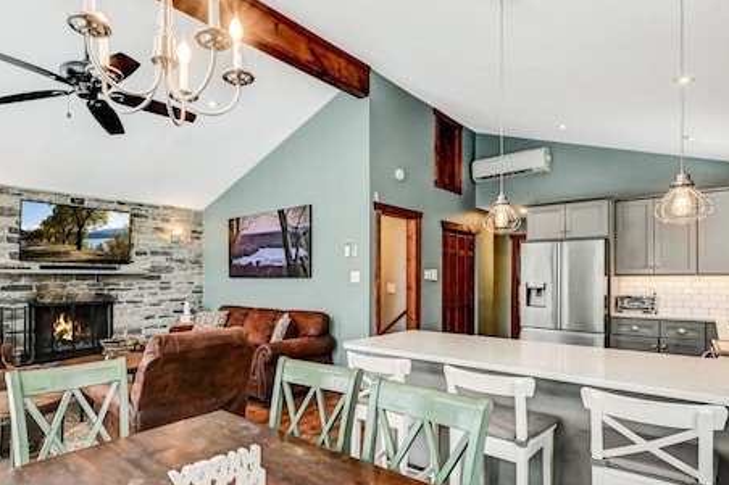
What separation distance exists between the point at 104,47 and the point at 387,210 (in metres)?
3.68

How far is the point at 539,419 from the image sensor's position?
7.37 feet

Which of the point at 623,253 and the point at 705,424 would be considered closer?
the point at 705,424

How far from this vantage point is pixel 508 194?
6.89 meters

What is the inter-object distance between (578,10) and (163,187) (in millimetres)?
5473

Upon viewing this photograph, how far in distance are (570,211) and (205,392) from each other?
4579mm

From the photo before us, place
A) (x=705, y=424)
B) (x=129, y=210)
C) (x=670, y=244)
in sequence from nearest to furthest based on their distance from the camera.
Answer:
(x=705, y=424) → (x=670, y=244) → (x=129, y=210)

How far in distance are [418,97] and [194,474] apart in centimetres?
530

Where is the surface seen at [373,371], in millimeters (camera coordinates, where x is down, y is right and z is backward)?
(673, 42, -2440)

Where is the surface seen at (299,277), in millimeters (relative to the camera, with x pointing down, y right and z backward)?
(438, -806, -5718)

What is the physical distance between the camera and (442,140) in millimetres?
6406

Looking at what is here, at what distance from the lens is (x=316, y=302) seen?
5490 mm

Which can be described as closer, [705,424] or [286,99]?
[705,424]

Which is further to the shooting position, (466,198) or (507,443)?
(466,198)

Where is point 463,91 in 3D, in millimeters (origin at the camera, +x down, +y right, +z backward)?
(-1551, 1006, -5036)

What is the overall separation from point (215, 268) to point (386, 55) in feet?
13.8

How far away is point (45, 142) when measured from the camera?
4.96m

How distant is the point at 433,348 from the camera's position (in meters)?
2.80

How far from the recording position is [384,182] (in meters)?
5.23

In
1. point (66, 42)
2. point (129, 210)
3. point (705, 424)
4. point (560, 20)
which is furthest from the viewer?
point (129, 210)

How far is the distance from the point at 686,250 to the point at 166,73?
532cm

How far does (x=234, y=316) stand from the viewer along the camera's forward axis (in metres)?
6.19

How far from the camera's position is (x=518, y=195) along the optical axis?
6760 millimetres
